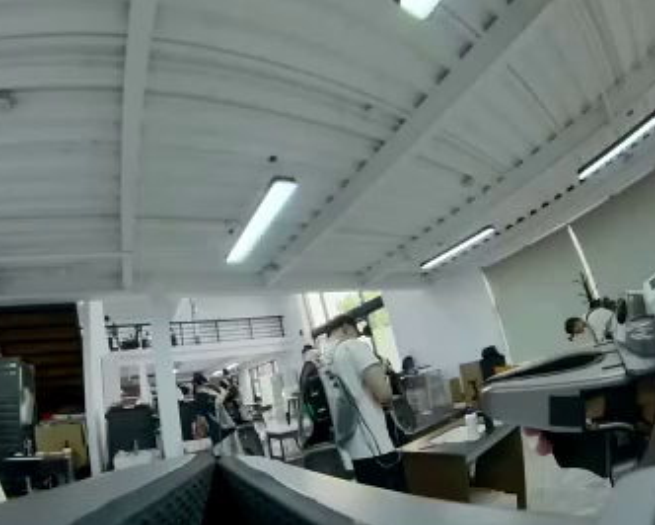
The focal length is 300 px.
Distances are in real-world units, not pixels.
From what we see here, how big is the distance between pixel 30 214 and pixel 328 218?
2697 mm

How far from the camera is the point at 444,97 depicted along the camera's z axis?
80.77 inches

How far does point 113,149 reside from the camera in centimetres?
154.9

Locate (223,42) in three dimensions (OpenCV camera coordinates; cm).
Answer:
(-42.5, -114.0, 132.6)

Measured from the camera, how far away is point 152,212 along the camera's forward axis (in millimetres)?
2264

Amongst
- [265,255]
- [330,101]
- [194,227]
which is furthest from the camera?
[265,255]

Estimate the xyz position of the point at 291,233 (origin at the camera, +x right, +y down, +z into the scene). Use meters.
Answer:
(-0.394, -0.324, 3.397)

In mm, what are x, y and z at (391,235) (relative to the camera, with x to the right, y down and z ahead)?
(854, -356, 4229)

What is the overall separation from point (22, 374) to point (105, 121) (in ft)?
10.000

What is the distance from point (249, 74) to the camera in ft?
5.072

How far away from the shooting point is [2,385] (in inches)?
68.98

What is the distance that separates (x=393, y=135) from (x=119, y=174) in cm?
207.3

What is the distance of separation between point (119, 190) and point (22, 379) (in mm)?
2581

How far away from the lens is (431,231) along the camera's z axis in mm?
4436

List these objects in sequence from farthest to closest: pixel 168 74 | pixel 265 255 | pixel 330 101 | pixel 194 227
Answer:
pixel 265 255 → pixel 194 227 → pixel 330 101 → pixel 168 74

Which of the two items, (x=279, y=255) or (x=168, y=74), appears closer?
(x=168, y=74)

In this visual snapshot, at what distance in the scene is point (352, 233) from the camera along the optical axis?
3823mm

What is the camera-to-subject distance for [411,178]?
10.035 feet

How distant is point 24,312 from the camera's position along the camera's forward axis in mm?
2424

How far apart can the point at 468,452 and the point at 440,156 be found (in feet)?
7.780

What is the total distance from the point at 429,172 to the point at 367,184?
0.771 meters

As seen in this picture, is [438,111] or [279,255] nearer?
[438,111]

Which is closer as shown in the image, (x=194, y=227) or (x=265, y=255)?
(x=194, y=227)
